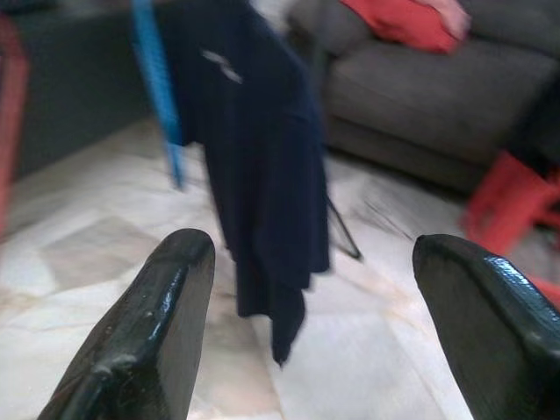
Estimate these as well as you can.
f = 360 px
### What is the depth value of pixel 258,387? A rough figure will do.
Roughly 30 inches from the viewpoint.

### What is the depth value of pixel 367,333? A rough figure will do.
Roughly 33 inches from the viewpoint.

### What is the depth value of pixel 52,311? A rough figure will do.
Roughly 33 inches from the viewpoint.

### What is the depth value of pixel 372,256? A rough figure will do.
Roughly 41 inches from the viewpoint.

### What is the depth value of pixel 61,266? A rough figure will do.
Roughly 37 inches from the viewpoint.

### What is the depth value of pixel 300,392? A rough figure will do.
Roughly 29 inches from the viewpoint.

